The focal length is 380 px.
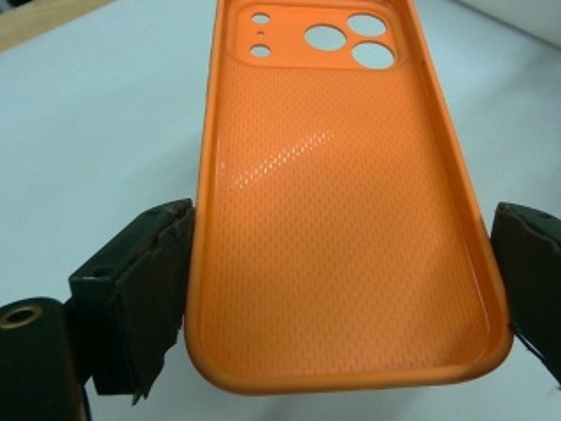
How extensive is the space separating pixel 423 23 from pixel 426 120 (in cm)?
23.5

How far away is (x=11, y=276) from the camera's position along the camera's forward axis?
0.692 ft

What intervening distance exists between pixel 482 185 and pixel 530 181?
1.15 inches

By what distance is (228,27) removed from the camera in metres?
0.140

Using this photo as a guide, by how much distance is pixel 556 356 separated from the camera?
6.5 centimetres

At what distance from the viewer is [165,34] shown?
1.033 feet

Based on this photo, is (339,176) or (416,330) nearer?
(416,330)

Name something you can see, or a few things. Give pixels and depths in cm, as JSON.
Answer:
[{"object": "case", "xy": [339, 200], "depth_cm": 10.3}]

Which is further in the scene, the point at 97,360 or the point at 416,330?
the point at 416,330

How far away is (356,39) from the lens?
0.142 m

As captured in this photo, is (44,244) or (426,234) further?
(44,244)

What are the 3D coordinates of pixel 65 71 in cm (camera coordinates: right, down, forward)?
(-16.2, -10.6, 29.9)

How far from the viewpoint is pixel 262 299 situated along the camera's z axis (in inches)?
3.55

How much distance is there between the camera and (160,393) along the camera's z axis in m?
0.174

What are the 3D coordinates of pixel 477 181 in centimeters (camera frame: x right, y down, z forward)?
(11.8, -1.7, 21.9)

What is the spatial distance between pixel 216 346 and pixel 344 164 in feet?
0.193

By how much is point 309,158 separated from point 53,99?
25.1 cm

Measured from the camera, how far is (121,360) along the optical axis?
6.4cm
